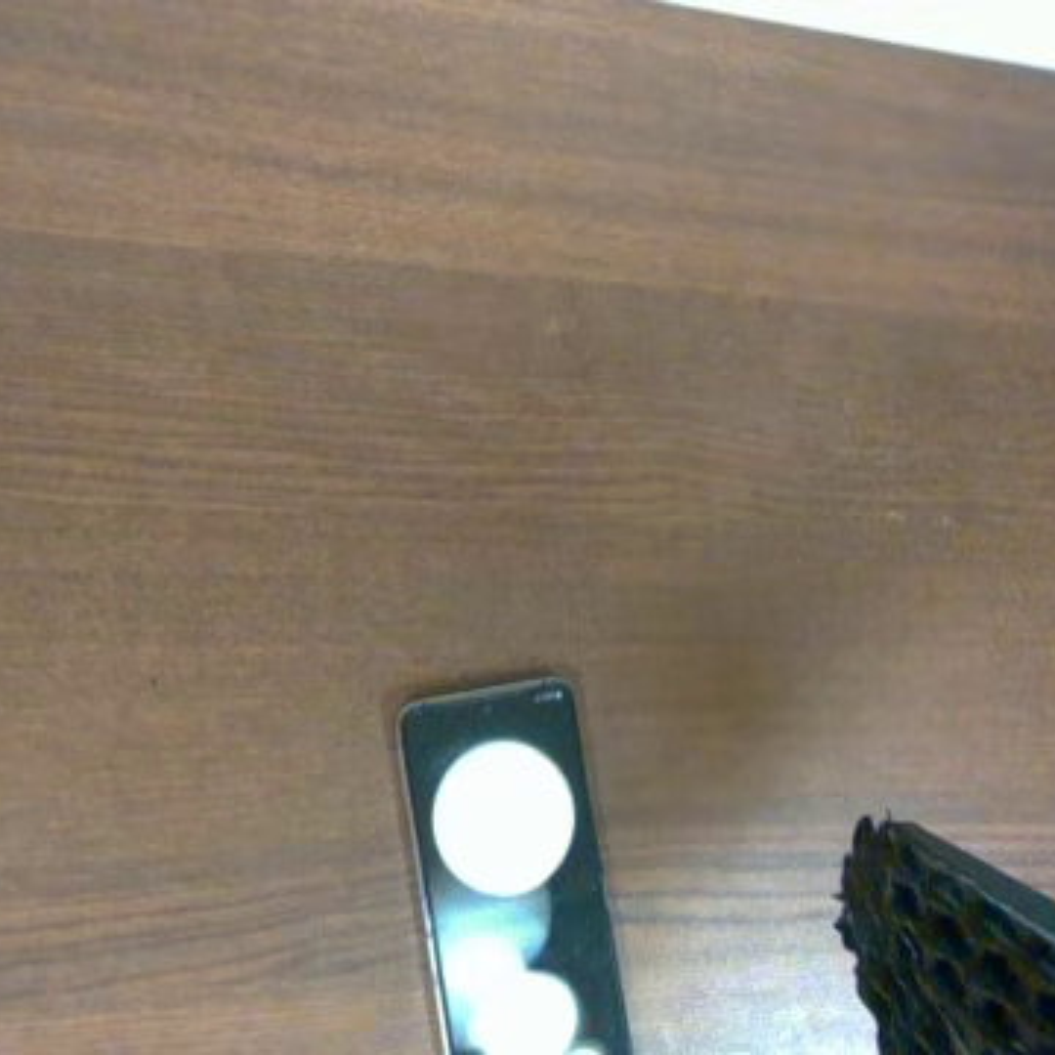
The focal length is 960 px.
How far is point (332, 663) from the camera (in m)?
0.36
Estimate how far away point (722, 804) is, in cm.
39.3
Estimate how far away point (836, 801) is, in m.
0.41
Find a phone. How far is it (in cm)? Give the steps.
Location: (511, 863)
Edge pixels: (421, 892), (598, 864)
Size in the image = √((598 − 421)² + (892 − 864)²) = 179 px
True size ≈ 7.0 cm
Distance from the camera = focal length × true size ÷ size in the image = 960 × 7.0 ÷ 179 = 37.5 cm
